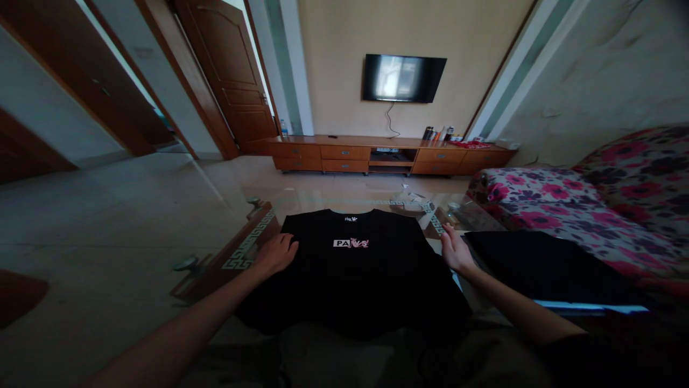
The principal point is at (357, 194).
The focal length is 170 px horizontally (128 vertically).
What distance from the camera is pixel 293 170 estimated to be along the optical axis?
1760 millimetres

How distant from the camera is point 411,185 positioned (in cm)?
179.5

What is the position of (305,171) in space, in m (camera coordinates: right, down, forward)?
(-0.558, -0.324, 1.783)

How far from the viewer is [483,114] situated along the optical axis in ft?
5.22

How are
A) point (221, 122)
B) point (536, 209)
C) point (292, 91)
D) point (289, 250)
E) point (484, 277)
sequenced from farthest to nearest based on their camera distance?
point (221, 122)
point (292, 91)
point (536, 209)
point (289, 250)
point (484, 277)

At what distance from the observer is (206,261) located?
53.1cm

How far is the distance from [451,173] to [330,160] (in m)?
1.25

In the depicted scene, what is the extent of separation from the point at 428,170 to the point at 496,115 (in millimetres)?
892

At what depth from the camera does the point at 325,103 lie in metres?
1.55

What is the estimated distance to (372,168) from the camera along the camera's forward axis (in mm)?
1706

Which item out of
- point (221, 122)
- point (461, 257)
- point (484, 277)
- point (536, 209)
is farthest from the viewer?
point (221, 122)

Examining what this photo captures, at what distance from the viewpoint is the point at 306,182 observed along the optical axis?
6.333 feet

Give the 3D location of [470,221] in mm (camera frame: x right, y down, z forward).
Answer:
(719, 224, 1068)

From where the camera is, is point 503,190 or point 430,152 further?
point 430,152

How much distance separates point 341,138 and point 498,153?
151.4 centimetres

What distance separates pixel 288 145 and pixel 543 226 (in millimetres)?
1822

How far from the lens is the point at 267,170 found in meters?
1.84

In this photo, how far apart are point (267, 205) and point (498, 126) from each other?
214.3cm

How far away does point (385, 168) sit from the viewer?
67.05 inches

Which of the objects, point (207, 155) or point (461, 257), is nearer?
point (461, 257)

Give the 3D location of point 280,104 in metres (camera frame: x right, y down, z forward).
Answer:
(-0.701, -1.089, 1.510)

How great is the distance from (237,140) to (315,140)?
97.5cm

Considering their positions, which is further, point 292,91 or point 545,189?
point 292,91
